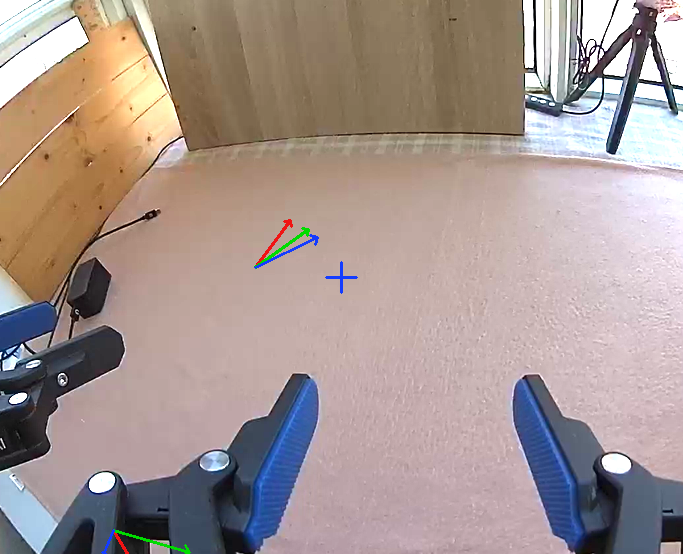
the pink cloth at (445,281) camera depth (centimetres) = 34.0
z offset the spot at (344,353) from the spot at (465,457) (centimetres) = 7.9
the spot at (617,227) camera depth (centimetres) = 32.0
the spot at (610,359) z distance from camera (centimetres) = 25.0
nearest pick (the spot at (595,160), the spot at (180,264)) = spot at (595,160)
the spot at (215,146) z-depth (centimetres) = 63.2
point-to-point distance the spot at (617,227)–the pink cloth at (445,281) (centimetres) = 17.9
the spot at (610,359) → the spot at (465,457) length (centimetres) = 13.1
